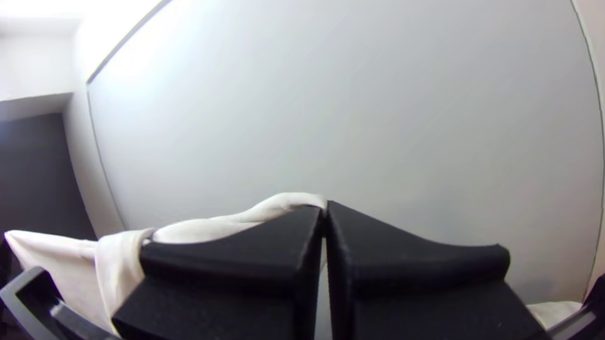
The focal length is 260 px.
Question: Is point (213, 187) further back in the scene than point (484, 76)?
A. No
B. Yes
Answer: B. Yes

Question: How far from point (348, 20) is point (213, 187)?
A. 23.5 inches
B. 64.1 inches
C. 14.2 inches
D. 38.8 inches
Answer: A. 23.5 inches

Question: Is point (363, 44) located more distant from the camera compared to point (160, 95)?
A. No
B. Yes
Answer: A. No

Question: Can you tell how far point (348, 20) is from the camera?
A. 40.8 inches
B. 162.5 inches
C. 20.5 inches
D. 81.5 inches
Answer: C. 20.5 inches

